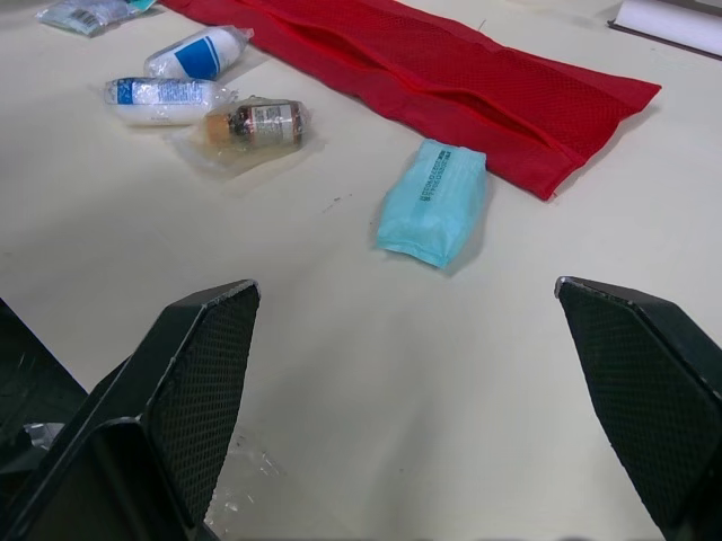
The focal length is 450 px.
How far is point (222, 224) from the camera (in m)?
0.249
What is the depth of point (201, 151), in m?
0.296
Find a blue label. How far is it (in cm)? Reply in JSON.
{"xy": [196, 56], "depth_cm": 32.8}
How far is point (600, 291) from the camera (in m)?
0.085
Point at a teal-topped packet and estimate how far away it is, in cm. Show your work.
Pixel: (434, 205)
Edge pixels: (393, 187), (478, 216)
Span in the image = √((478 − 393)² + (216 − 187)²) = 90 px
Physical span ≈ 5.0 cm
Distance from the camera = focal length × physical span ÷ span in the image = 450 × 5.0 ÷ 90 = 25.0 cm
